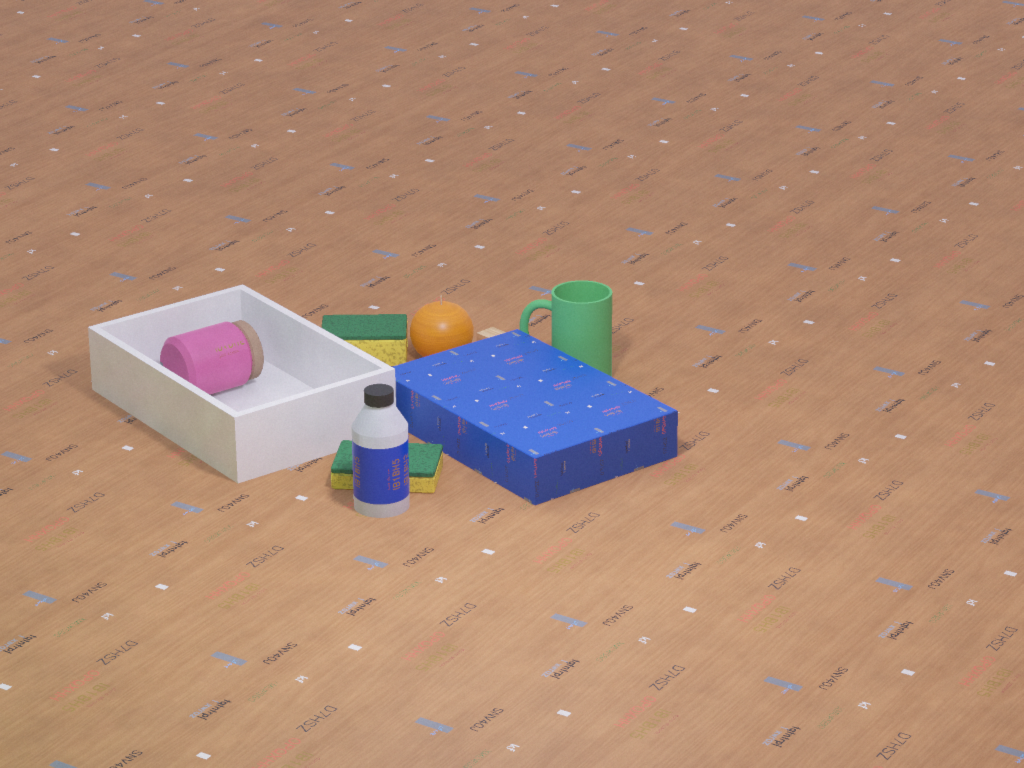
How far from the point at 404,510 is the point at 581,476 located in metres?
0.19

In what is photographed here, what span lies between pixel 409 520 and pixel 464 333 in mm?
389

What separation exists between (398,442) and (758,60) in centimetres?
154.6

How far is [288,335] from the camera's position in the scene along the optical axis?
10.957 ft

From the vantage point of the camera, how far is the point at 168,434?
10.542ft

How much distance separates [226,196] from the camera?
12.754 ft

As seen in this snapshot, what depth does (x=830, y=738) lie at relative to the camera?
2641mm

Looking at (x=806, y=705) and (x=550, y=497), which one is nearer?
(x=806, y=705)

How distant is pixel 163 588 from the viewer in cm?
290.5

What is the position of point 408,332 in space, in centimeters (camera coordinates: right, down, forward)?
(-11.9, -5.9, 347.5)

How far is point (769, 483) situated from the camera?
10.191 feet

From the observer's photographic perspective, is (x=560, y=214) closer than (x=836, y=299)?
No

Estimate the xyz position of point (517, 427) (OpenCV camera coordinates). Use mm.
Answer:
(6, 45, 3107)

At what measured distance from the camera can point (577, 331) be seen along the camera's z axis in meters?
3.30

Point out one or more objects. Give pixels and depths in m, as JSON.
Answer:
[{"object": "bottle", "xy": [380, 455], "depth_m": 3.012}, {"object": "jar", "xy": [215, 356], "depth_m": 3.272}]

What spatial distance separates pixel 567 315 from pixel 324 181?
73.7cm

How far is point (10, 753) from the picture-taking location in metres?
2.63

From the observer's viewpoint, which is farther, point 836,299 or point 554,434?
point 836,299
